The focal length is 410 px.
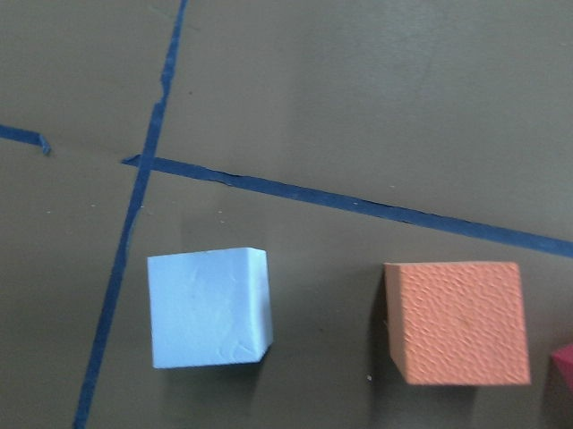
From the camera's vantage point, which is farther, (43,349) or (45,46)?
(45,46)

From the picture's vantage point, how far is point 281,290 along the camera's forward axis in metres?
0.284

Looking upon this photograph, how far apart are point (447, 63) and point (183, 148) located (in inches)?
7.72

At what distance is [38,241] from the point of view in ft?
1.019

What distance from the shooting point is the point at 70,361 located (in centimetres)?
29.8

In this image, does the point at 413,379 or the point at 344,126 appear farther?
the point at 344,126

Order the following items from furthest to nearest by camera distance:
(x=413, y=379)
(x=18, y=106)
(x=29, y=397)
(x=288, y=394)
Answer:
(x=18, y=106) > (x=29, y=397) > (x=288, y=394) > (x=413, y=379)

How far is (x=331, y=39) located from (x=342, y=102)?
0.048 metres

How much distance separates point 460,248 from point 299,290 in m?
0.110

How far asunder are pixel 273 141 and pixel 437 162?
4.48 inches

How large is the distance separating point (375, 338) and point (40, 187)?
0.270m

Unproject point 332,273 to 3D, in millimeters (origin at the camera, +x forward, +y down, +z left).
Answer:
(281, 41, -31)

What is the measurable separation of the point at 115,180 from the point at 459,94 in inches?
9.96

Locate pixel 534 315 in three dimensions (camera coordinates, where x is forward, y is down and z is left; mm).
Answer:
(264, 66, -157)

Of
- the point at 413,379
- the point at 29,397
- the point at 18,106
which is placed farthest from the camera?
the point at 18,106

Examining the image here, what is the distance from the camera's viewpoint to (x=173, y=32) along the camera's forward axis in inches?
12.36

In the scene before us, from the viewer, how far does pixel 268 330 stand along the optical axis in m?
0.267

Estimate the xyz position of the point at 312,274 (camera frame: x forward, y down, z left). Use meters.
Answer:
(0.283, 0.042, -0.017)

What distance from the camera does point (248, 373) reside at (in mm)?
282

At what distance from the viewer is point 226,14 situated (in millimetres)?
310

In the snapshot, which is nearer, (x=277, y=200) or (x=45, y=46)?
(x=277, y=200)

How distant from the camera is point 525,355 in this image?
20.7 cm

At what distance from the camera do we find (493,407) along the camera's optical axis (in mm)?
261
